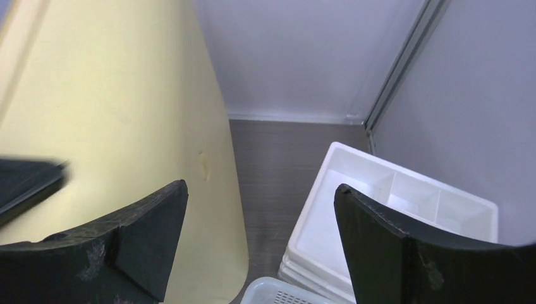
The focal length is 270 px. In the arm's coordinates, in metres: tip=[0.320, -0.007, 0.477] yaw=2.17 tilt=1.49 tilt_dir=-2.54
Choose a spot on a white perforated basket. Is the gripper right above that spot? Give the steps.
White perforated basket: at (268, 291)
Going straight down, the gripper lands at: (256, 295)
Gap right in the image ≈ 0.021 m
Gap up in the image ≈ 0.008 m
Image right, in the arm's axes = (cos(yaw), sin(yaw)) = (cos(2.17), sin(2.17)) = (-0.564, 0.826)
Image up, in the arm's axes = (-sin(yaw), cos(yaw)) = (-0.826, -0.564)
Move = gap right × image right + gap up × image up = 0.021 × (-0.564, 0.826) + 0.008 × (-0.826, -0.564) = (-0.018, 0.013) m
New position = tip + move = (0.320, -0.007) + (-0.018, 0.013) = (0.302, 0.006) m
Length of the move = √((-0.018)² + 0.013²) = 0.022 m
Lined up (within 0.02 m)? 0.022 ≥ 0.02, so no
